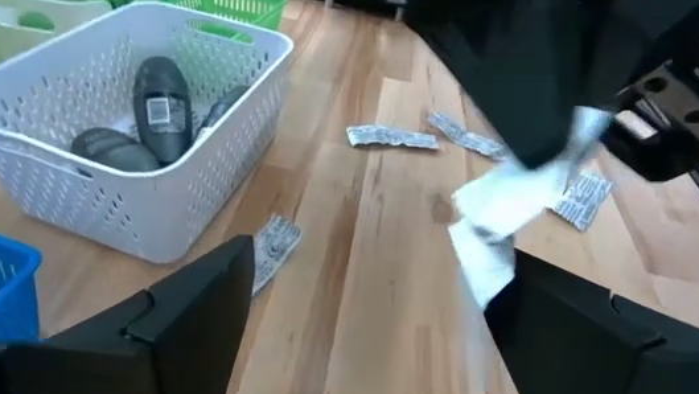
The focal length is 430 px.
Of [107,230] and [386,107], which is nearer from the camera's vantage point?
[107,230]

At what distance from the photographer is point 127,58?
13.79 inches

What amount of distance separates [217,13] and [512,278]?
0.516 m

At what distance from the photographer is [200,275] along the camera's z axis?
8.0 cm

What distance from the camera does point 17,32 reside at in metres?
0.360

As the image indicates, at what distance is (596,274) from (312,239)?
0.687 feet

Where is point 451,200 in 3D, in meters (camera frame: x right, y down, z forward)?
(0.083, 0.003, 0.358)

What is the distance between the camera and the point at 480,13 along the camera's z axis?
12.7 centimetres

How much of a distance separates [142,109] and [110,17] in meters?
0.079

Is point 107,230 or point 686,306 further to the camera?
point 686,306

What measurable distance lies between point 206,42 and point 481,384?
32.6 cm

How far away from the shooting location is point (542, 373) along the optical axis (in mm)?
81

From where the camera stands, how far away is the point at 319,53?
20.25 inches

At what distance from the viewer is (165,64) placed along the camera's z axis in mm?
358

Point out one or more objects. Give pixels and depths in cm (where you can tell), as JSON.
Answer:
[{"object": "clear packet", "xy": [512, 198]}, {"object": "white basket", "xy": [101, 120], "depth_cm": 33.8}]

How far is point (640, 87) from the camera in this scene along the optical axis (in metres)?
0.152

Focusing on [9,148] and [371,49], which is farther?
[371,49]

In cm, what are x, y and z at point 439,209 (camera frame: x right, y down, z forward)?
(7.2, 1.0, 34.8)
